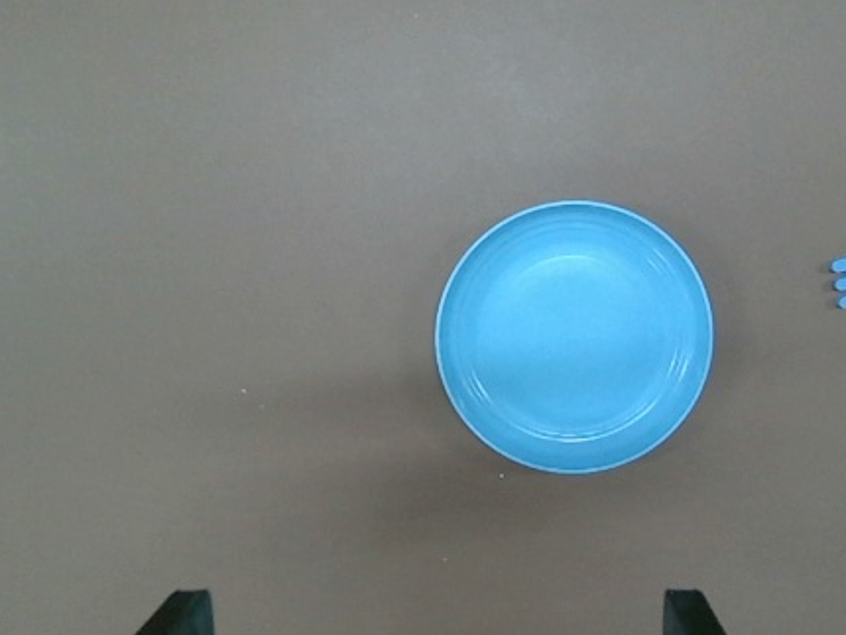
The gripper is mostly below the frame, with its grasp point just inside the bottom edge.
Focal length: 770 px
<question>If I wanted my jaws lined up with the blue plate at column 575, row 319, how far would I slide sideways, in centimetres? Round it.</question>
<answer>7 to the right</answer>
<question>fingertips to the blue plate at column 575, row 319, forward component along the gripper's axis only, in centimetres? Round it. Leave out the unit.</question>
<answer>40</answer>
